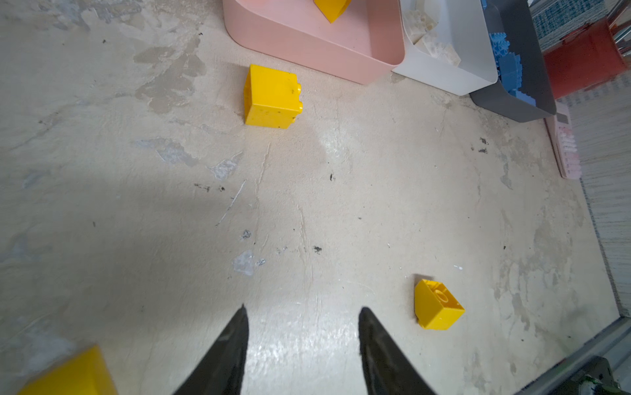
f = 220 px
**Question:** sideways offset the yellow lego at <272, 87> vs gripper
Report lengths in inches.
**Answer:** 0.8 inches left

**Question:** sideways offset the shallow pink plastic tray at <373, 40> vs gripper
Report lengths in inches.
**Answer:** 3.6 inches right

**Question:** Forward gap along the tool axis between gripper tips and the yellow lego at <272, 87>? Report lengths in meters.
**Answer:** 0.125 meters

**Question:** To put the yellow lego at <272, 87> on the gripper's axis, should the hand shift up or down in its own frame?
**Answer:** Up

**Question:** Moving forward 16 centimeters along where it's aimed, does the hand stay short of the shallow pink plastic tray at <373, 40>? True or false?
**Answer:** True

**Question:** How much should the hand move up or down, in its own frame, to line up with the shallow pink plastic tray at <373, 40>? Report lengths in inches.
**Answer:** 4.7 inches up

